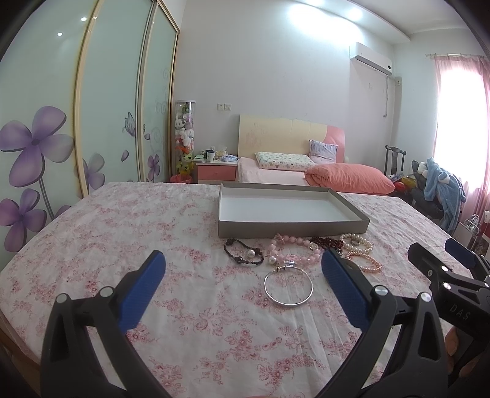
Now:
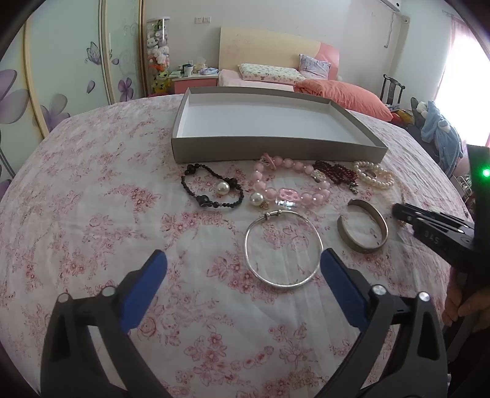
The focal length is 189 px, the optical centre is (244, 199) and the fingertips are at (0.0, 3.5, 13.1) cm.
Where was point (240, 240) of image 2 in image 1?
[261, 281]
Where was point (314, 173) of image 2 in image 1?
[310, 245]
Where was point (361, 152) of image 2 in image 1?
[349, 226]
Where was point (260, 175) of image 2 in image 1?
[274, 247]
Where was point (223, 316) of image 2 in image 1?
[250, 319]
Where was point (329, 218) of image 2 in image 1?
[319, 271]
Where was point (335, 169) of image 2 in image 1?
[326, 241]
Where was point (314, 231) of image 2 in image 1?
[308, 278]
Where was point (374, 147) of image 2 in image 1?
[360, 220]
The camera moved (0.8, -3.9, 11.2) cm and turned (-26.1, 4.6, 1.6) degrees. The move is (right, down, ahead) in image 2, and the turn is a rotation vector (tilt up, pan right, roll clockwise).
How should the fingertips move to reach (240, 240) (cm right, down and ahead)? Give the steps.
Match in image 1: (261, 281)
Lens distortion: too large to triangulate
Depth ~ 15.4 cm
Right of the camera = (x - centre x) * depth / focal length = (240 - 244) * 15.4 / 189 = -0.3 cm
Down from the camera = (y - centre y) * depth / focal length = (240 - 199) * 15.4 / 189 = 3.3 cm
From the fingertips = (right, down, depth) - fingertips = (-0.3, 3.3, 15.4) - (0.0, 3.5, 13.1) = (-0.3, -0.2, 2.3) cm
Is that point where the fingertips would close? no
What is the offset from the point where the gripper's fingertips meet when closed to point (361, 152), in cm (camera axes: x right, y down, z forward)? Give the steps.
Match in image 1: (349, 226)
Lens distortion: too large to triangulate
Depth ~ 23.7 cm
Right of the camera ~ 17.5 cm
Down from the camera ~ -7.0 cm
From the fingertips = (right, down, depth) - fingertips = (17.5, -7.0, 23.7) - (0.0, 3.5, 13.1) = (17.5, -10.5, 10.6) cm
Is that point where the fingertips would close? no
